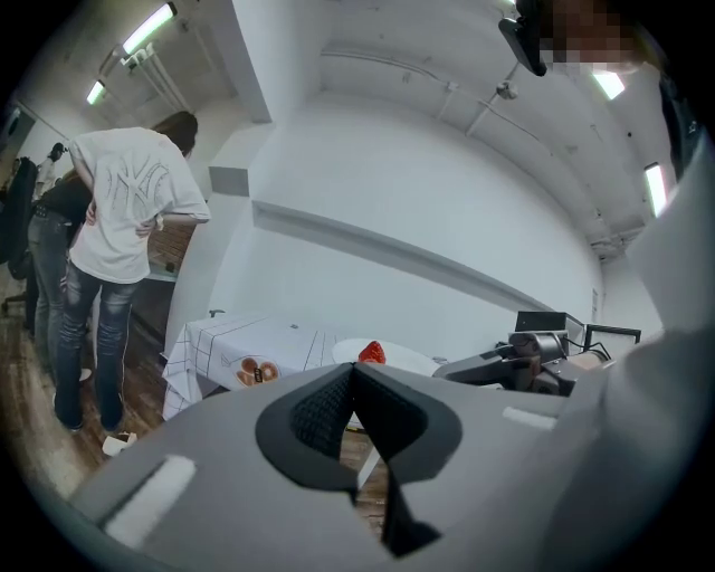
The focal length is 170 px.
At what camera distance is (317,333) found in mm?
948

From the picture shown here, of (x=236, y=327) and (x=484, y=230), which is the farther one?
(x=484, y=230)

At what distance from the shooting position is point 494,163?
1223 mm

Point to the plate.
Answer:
(397,356)

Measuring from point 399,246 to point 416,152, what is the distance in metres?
0.847

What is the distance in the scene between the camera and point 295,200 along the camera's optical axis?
3.373ft

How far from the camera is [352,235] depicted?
1181mm

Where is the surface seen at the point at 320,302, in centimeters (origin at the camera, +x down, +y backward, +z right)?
(12.3, -113.0, -25.0)

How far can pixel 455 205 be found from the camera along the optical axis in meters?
1.115

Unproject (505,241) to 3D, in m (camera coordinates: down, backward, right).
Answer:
(-0.357, -1.128, 1.254)

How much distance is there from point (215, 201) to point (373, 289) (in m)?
1.359

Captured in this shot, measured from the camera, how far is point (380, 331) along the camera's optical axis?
113.7 centimetres

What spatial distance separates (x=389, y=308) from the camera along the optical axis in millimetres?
1155

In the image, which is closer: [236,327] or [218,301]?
[236,327]

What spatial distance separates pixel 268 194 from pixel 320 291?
77.2 cm

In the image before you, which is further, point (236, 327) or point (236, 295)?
point (236, 295)

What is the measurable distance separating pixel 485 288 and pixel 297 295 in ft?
4.904

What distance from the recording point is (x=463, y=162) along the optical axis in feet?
3.856
